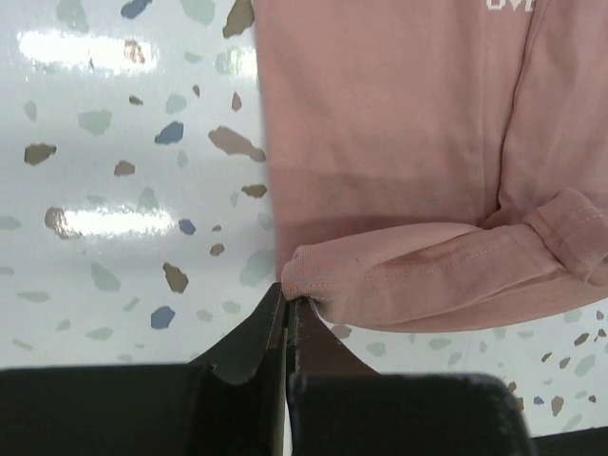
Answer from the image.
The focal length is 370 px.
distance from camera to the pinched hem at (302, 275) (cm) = 13.9
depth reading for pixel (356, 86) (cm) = 19.6
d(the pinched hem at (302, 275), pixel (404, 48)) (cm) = 13.7
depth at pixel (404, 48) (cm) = 19.5
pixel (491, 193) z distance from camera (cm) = 23.0
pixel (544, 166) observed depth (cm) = 22.3
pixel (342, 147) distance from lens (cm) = 20.3
